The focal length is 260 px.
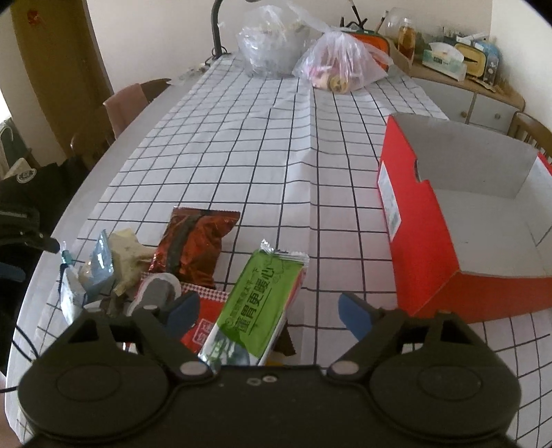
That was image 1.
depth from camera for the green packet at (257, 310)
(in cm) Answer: 18.4 centimeters
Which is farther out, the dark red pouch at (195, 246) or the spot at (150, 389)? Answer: The dark red pouch at (195, 246)
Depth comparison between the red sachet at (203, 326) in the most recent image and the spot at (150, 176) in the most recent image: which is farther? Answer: The spot at (150, 176) in the most recent image
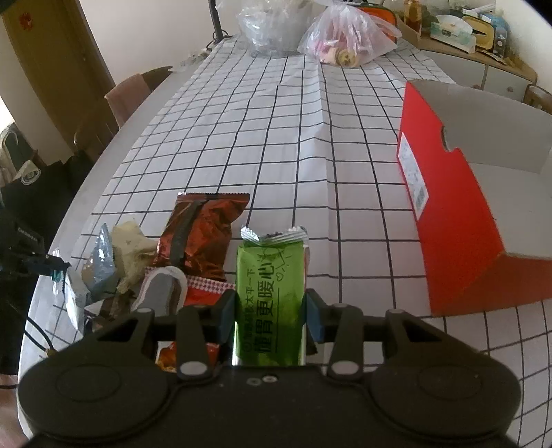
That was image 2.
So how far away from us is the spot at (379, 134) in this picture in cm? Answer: 32.0 centimeters
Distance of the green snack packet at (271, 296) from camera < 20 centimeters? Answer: Yes
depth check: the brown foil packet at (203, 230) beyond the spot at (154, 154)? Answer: No
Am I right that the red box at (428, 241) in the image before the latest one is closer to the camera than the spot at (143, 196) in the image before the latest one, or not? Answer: Yes
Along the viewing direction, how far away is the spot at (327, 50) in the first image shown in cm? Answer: 48.4 centimeters
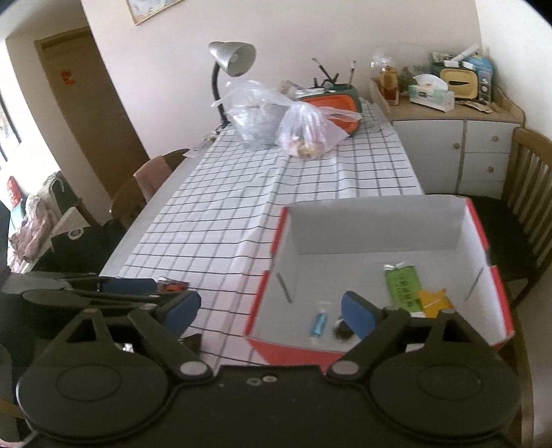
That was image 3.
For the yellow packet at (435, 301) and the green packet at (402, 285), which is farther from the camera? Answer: The green packet
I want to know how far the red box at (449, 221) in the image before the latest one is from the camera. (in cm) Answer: 15.7 centimeters
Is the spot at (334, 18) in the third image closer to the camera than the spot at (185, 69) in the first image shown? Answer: Yes
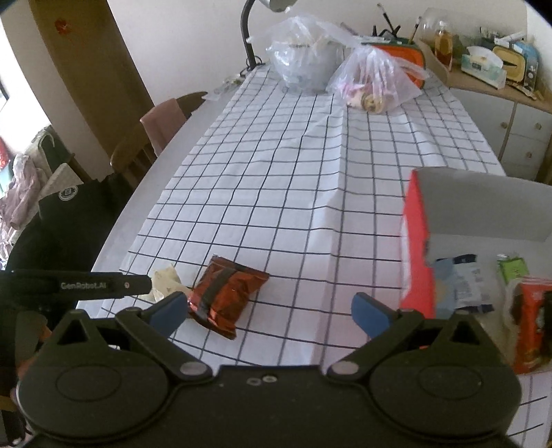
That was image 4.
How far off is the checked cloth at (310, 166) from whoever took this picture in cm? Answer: 43.9 centimeters
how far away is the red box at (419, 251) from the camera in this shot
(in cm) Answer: 20.3 centimeters
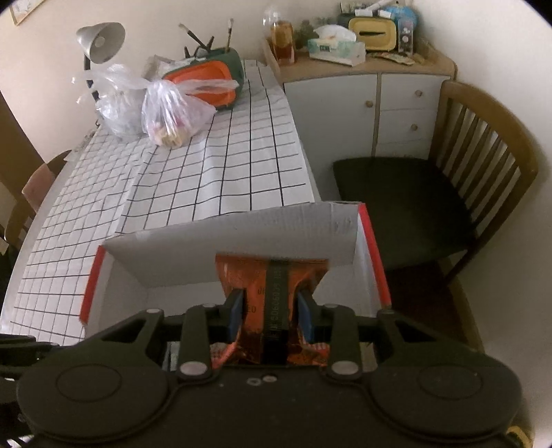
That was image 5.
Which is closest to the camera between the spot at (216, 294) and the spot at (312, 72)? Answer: The spot at (216, 294)
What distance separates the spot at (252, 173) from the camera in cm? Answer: 42.3 centimeters
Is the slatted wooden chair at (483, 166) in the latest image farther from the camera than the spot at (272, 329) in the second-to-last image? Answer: Yes
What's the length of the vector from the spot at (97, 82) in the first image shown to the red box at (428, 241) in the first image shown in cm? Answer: 294.8 centimeters
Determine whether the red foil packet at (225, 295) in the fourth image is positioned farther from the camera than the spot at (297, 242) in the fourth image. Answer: No
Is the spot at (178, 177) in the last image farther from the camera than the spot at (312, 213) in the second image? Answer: Yes
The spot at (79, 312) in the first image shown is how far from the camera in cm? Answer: 21.0 centimeters
